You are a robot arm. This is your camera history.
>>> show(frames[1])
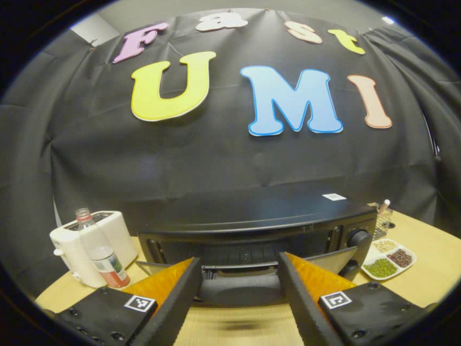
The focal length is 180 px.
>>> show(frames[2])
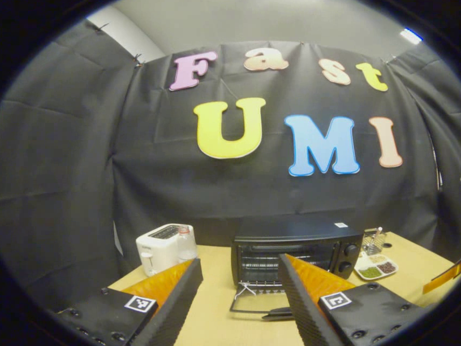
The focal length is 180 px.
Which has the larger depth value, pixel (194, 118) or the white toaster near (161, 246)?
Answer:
Pixel (194, 118) is farther.
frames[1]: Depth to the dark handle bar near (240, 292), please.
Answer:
Depth: 12 centimeters.
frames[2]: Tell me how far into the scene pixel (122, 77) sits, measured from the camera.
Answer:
I'd say 86 centimeters.
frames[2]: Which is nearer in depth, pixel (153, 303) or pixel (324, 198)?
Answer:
Pixel (153, 303) is closer to the camera.
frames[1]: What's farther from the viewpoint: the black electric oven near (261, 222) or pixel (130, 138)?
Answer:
Pixel (130, 138) lies farther out.
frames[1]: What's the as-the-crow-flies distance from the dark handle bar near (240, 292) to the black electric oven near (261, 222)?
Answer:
They're about 10 centimeters apart.
